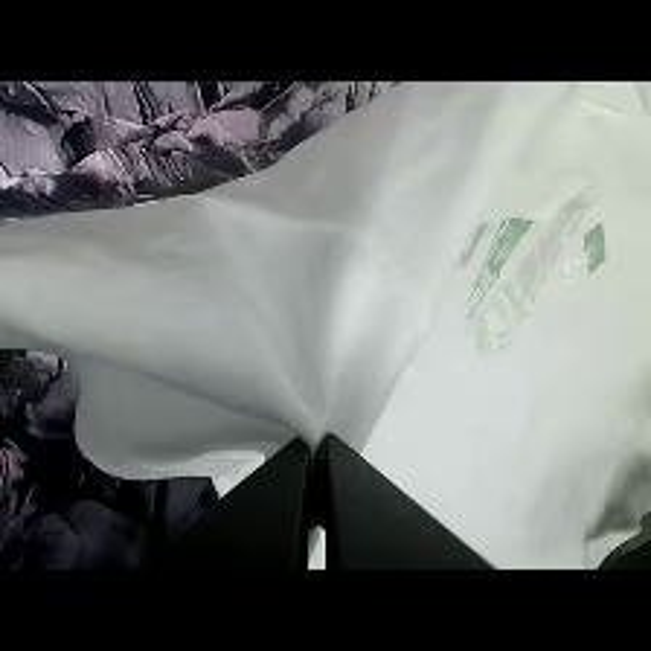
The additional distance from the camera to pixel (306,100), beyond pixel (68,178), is 6.1 cm.
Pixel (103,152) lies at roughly 28.3 cm from the camera.
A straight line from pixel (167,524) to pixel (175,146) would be 17.4 cm long.
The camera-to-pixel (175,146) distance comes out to 30.2 cm.
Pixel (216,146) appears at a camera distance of 31.4 cm.
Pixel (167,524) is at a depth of 33.1 cm.
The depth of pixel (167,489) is 32.8 cm.
